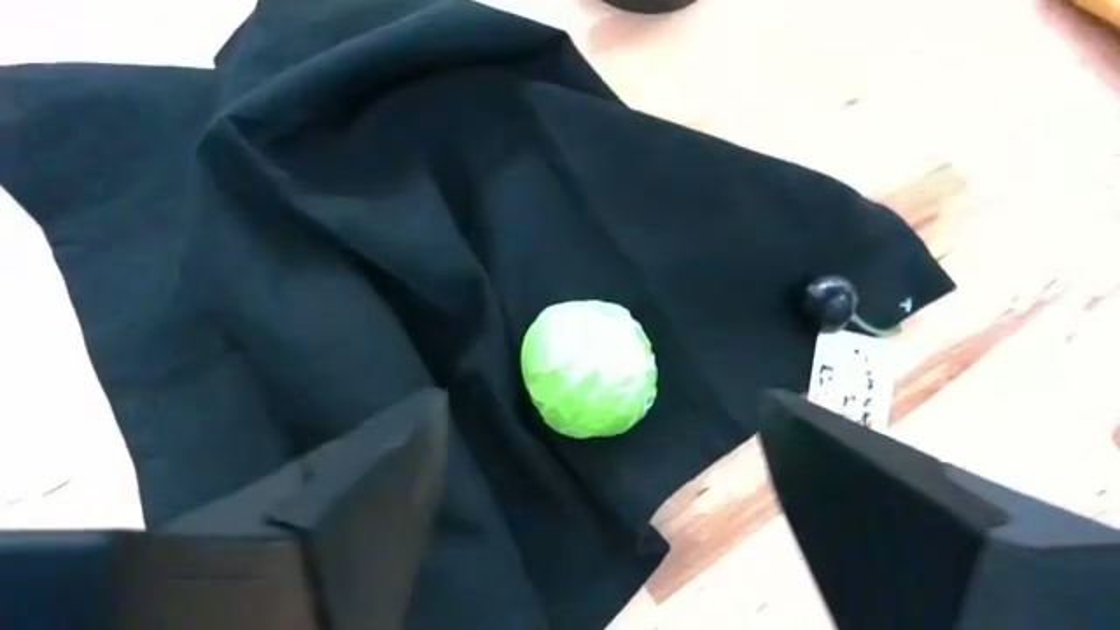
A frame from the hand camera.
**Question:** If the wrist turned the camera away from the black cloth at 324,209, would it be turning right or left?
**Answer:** right

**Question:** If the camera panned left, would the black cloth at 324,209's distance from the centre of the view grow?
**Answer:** no

